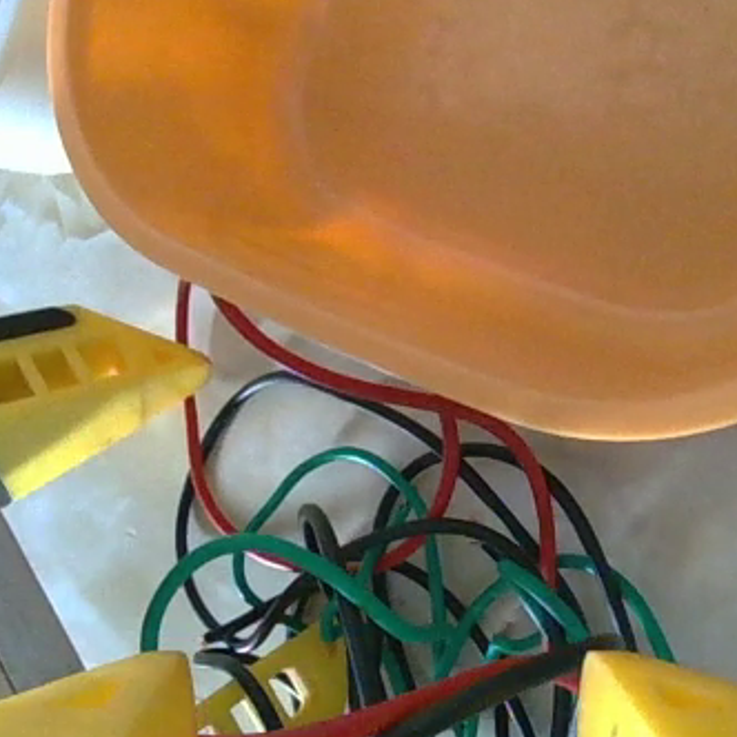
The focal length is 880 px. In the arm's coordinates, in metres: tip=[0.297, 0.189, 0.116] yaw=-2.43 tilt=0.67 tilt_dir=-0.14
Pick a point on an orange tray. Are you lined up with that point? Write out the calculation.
Orange tray: at (596, 125)
Spot straight below the gripper: (605, 553)
Offset right in the image ≈ -0.001 m
Offset up in the image ≈ 0.091 m
Image right, in the arm's axes = (cos(yaw), sin(yaw)) = (cos(-2.43), sin(-2.43)) = (-0.757, -0.653)
Image up, in the arm's axes = (-sin(yaw), cos(yaw)) = (0.653, -0.757)
Move = offset right · image right + offset up · image up = -0.001 · (-0.757, -0.653) + 0.091 · (0.653, -0.757) = (0.060, -0.068) m
Goal = tip + move = (0.297, 0.189) + (0.060, -0.068) = (0.357, 0.121) m
Length of the move = √(0.060² + (-0.068)²) = 0.091 m
Lined up (within 0.02 m)? 0.091 ≥ 0.02, so no
